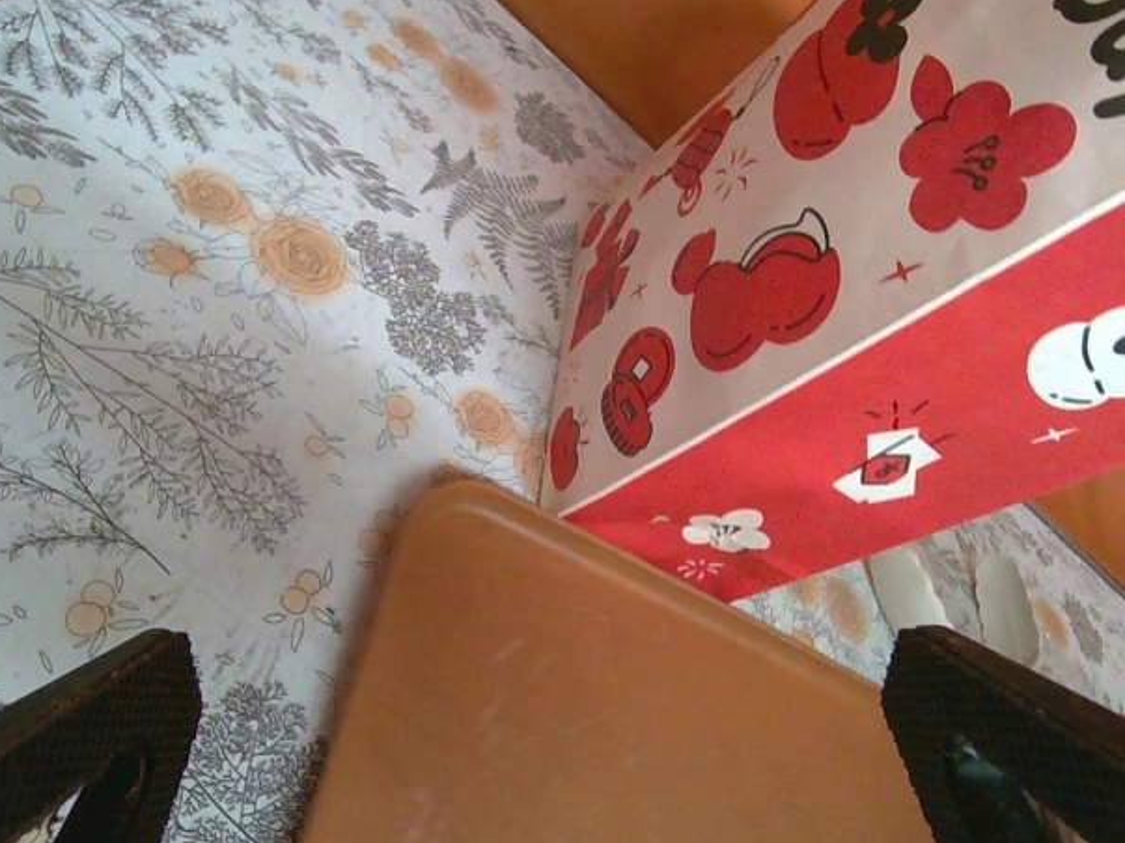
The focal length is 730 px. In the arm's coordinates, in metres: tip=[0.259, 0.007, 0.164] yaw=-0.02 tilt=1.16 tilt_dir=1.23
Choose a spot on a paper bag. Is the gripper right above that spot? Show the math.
Paper bag: pixel (846, 340)
Going straight down, the gripper lands at: (208, 784)
Offset right in the picture ≈ 0.105 m
Offset up in the picture ≈ 0.104 m
Picture right, in the arm's axes = (cos(yaw), sin(yaw)) = (cos(-0.02), sin(-0.02)) = (1.000, -0.020)
Picture up, in the arm's axes = (-sin(yaw), cos(yaw)) = (0.020, 1.000)
Move = offset right * picture right + offset up * picture up = 0.105 * (1.000, -0.020) + 0.104 * (0.020, 1.000) = (0.107, 0.102) m
Target = tip + move = (0.259, 0.007) + (0.107, 0.102) = (0.366, 0.109) m
Length of the move = sqrt(0.107^2 + 0.102^2) = 0.148 m
Lined up (within 0.02 m)? 0.148 >= 0.02, so no
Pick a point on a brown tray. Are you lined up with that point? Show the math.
Brown tray: pixel (555, 704)
Going straight down, the gripper lands at: (208, 784)
Offset right in the picture ≈ 0.114 m
Offset up in the picture ≈ 0.034 m
Picture right, in the arm's axes = (cos(yaw), sin(yaw)) = (cos(-0.02), sin(-0.02)) = (1.000, -0.020)
Picture up, in the arm's axes = (-sin(yaw), cos(yaw)) = (0.020, 1.000)
Move = offset right * picture right + offset up * picture up = 0.114 * (1.000, -0.020) + 0.034 * (0.020, 1.000) = (0.115, 0.032) m
Target = tip + move = (0.259, 0.007) + (0.115, 0.032) = (0.374, 0.039) m
Length of the move = sqrt(0.115^2 + 0.032^2) = 0.119 m
Lined up (within 0.02 m)? 0.119 >= 0.02, so no
